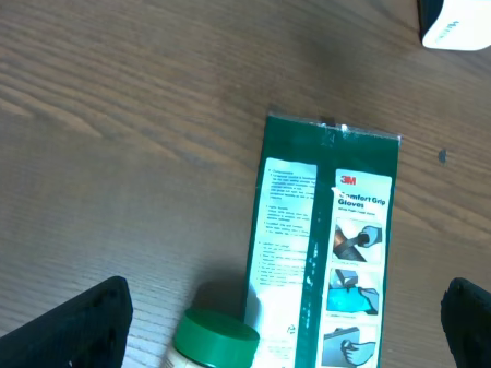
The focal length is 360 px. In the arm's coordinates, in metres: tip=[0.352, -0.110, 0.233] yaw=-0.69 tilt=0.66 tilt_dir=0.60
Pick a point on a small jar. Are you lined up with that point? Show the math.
Small jar: at (214, 341)
Going straight down, the gripper lands at: (227, 251)
Gap right in the picture ≈ -0.011 m
Gap up in the picture ≈ -0.061 m
Picture right, in the arm's axes = (cos(yaw), sin(yaw)) = (cos(-0.69), sin(-0.69)) = (0.771, -0.637)
Picture up, in the arm's axes = (-sin(yaw), cos(yaw)) = (0.637, 0.771)
Move = gap right * picture right + gap up * picture up = -0.011 * (0.771, -0.637) + (-0.061) * (0.637, 0.771) = (-0.047, -0.040) m
Goal = tip + move = (0.352, -0.110) + (-0.047, -0.040) = (0.305, -0.150) m
Length of the move = sqrt((-0.047)^2 + (-0.040)^2) = 0.062 m
Lined up (within 0.02 m)? 0.062 >= 0.02, so no
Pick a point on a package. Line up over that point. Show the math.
Package: at (328, 165)
Going straight down, the gripper lands at: (227, 251)
Gap right in the picture ≈ 0.095 m
Gap up in the picture ≈ 0.084 m
Picture right, in the arm's axes = (cos(yaw), sin(yaw)) = (cos(-0.69), sin(-0.69)) = (0.771, -0.637)
Picture up, in the arm's axes = (-sin(yaw), cos(yaw)) = (0.637, 0.771)
Move = gap right * picture right + gap up * picture up = 0.095 * (0.771, -0.637) + 0.084 * (0.637, 0.771) = (0.127, 0.004) m
Goal = tip + move = (0.352, -0.110) + (0.127, 0.004) = (0.479, -0.106) m
Length of the move = sqrt(0.127^2 + 0.004^2) = 0.127 m
Lined up already (within 0.02 m)? 0.127 >= 0.02, so no
